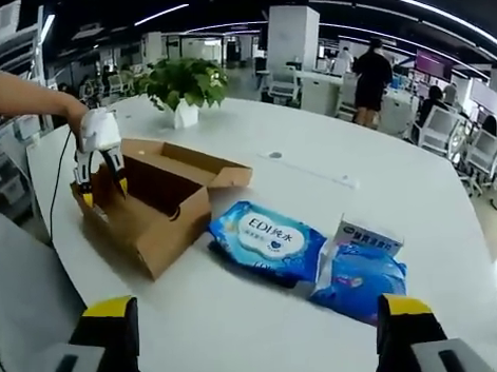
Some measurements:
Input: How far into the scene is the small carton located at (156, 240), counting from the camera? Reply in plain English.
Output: It's 286 millimeters away.
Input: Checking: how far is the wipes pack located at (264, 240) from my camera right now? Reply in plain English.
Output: That's 338 millimeters.
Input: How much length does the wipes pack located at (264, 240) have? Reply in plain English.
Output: 174 millimeters, roughly.
